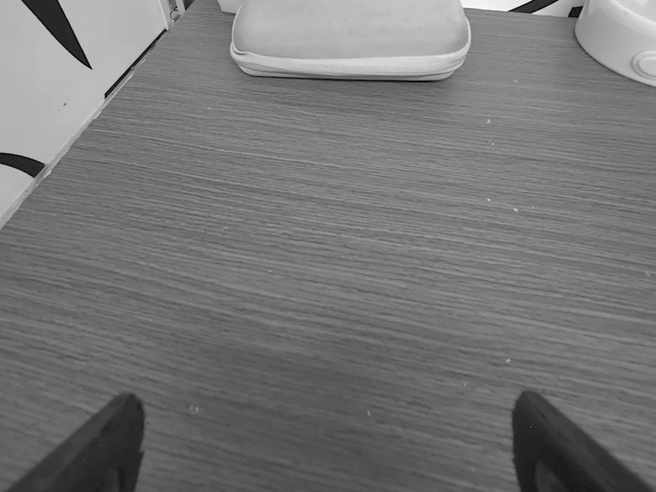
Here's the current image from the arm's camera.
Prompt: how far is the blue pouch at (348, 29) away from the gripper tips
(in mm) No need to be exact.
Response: 258 mm

